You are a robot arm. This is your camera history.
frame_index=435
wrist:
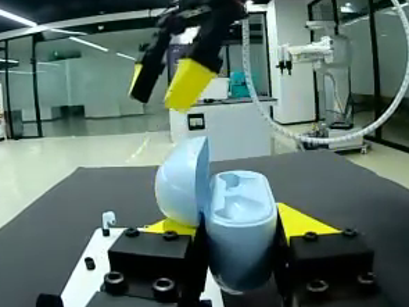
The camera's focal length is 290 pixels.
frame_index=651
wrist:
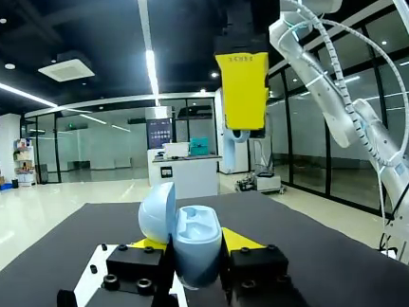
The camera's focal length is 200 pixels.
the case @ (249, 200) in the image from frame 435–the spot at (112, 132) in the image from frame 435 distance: 5.08 m
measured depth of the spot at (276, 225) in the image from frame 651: 0.43 m
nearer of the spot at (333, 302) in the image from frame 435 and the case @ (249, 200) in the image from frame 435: the spot at (333, 302) in the image from frame 435
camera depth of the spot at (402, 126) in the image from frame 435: 2.83 m
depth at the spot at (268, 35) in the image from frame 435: 4.52 m
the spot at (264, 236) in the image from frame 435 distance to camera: 0.10 m
